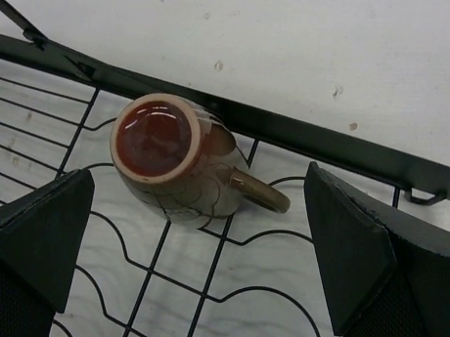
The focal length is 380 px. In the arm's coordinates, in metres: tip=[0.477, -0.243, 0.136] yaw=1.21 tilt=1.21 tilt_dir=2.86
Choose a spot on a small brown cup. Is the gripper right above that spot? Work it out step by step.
Small brown cup: at (175, 154)
Where the gripper would land: (230, 228)
Error right in the image ~ -0.010 m
Error up in the image ~ 0.021 m
Image right, in the arm's axes = (cos(yaw), sin(yaw)) = (cos(1.21), sin(1.21)) = (0.353, 0.936)
Image up, in the arm's axes = (-sin(yaw), cos(yaw)) = (-0.936, 0.353)
Move = error right * image right + error up * image up = -0.010 * (0.353, 0.936) + 0.021 * (-0.936, 0.353) = (-0.023, -0.002) m
Target = tip + move = (0.477, -0.243) + (-0.023, -0.002) = (0.454, -0.245) m
Distance to move = sqrt((-0.023)**2 + (-0.002)**2) = 0.023 m
Lined up (within 0.02 m)? 0.023 >= 0.02, so no
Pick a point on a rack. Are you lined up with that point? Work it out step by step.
Rack: at (338, 146)
Where the gripper would land: (230, 228)
Error right in the image ~ 0.065 m
Error up in the image ~ 0.040 m
Image right, in the arm's axes = (cos(yaw), sin(yaw)) = (cos(1.21), sin(1.21)) = (0.353, 0.936)
Image up, in the arm's axes = (-sin(yaw), cos(yaw)) = (-0.936, 0.353)
Move = error right * image right + error up * image up = 0.065 * (0.353, 0.936) + 0.040 * (-0.936, 0.353) = (-0.014, 0.075) m
Target = tip + move = (0.477, -0.243) + (-0.014, 0.075) = (0.463, -0.168) m
Distance to move = sqrt((-0.014)**2 + 0.075**2) = 0.076 m
Lined up (within 0.02 m)? 0.076 >= 0.02, so no
